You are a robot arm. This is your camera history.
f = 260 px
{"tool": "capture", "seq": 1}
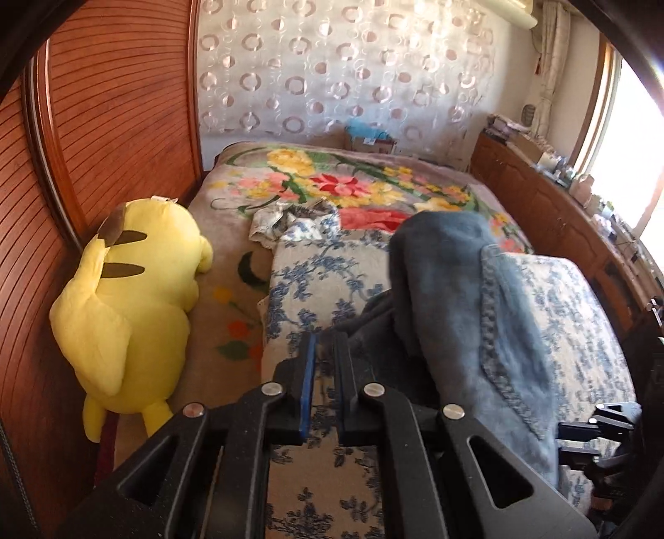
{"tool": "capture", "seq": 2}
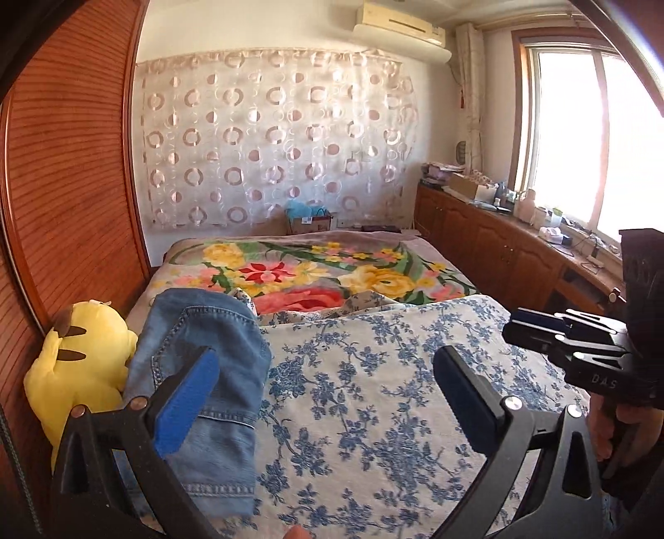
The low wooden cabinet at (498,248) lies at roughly 135.5 cm from the camera.
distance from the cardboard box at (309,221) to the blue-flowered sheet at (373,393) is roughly 166.0 cm
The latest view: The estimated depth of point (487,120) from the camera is 153.5 cm.
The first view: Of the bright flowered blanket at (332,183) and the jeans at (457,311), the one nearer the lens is the jeans.
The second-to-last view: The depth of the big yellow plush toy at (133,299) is 31.1 cm.
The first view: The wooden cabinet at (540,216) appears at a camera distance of 121.5 cm.
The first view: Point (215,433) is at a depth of 6.2 cm.
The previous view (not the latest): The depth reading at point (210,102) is 139.4 cm.
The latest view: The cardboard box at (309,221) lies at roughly 184.4 cm from the camera.
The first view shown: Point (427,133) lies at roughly 168.1 cm from the camera.
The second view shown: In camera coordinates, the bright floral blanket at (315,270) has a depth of 111.6 cm.
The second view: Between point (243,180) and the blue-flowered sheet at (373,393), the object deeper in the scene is point (243,180).
